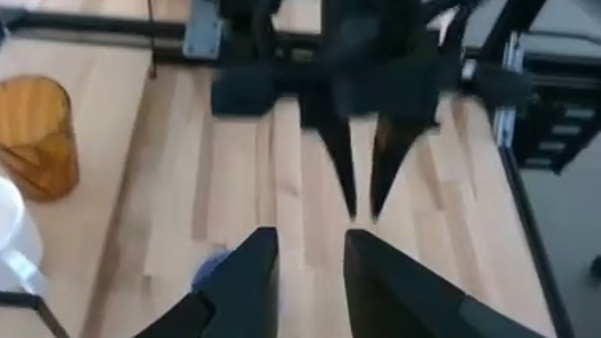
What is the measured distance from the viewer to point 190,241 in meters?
0.609

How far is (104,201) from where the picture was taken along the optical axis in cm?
57.1

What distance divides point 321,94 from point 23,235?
0.991 feet

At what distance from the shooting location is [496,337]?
0.064 m

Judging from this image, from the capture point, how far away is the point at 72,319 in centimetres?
49.0

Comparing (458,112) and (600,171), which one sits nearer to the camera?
(458,112)

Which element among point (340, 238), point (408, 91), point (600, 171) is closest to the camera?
point (408, 91)

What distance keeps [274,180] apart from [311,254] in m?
0.113

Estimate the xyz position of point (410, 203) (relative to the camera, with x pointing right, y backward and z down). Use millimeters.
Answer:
(145, -700, 45)

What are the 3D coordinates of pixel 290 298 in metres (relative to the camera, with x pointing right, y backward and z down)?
(-0.012, -0.587, 0.147)

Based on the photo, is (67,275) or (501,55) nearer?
(67,275)

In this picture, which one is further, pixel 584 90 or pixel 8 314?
pixel 584 90

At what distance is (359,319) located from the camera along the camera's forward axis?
94mm

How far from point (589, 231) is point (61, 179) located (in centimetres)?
188.3

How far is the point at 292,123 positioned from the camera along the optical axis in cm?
74.5

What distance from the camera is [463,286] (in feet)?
2.081

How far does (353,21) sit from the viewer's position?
11.39 inches

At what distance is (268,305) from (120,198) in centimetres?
59.3

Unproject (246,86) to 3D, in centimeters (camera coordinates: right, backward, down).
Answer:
(-3.5, -33.1, -5.3)

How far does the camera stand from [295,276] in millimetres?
604

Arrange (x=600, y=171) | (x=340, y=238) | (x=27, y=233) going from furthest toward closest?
(x=600, y=171) → (x=340, y=238) → (x=27, y=233)

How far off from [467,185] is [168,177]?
40.9cm

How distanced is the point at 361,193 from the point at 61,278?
0.379 metres
